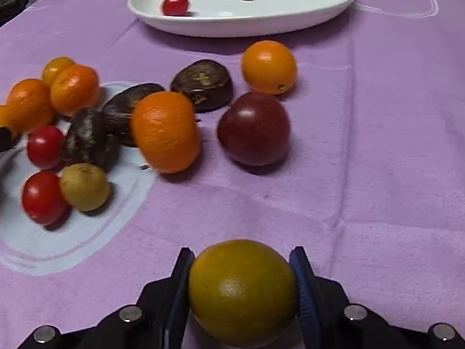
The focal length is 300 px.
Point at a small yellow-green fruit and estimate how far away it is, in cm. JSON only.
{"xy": [84, 187], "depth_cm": 14.5}
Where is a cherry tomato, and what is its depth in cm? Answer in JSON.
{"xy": [176, 4], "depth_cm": 27.1}
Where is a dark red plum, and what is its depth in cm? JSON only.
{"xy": [254, 127], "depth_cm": 14.6}
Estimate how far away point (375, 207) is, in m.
0.14
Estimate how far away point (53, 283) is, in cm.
13.2
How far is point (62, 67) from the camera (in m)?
0.21
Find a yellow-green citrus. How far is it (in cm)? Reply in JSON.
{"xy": [244, 292], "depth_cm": 9.0}
